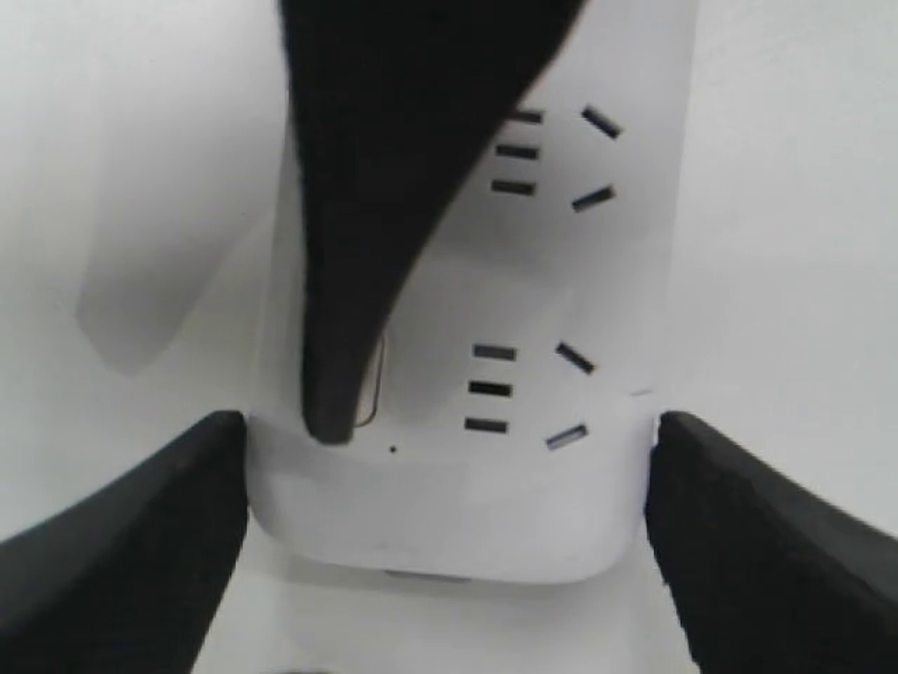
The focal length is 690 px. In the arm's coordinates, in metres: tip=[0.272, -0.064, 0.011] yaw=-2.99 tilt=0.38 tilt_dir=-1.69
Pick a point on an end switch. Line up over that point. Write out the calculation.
End switch: pixel (375, 395)
Going straight down, the gripper lands at: (456, 490)
Error right in the picture ≈ -0.014 m
Error up in the picture ≈ 0.016 m
Picture right, in the arm's axes = (cos(yaw), sin(yaw)) = (cos(-2.99), sin(-2.99)) = (-0.989, -0.151)
Picture up, in the arm's axes = (-sin(yaw), cos(yaw)) = (0.151, -0.989)
Move = error right · picture right + error up · picture up = -0.014 · (-0.989, -0.151) + 0.016 · (0.151, -0.989) = (0.016, -0.014) m
New position = tip + move = (0.272, -0.064) + (0.016, -0.014) = (0.288, -0.078) m
Length of the move = √(0.016² + (-0.014)²) = 0.021 m
Already lined up (within 0.02 m)? 0.021 ≥ 0.02, so no
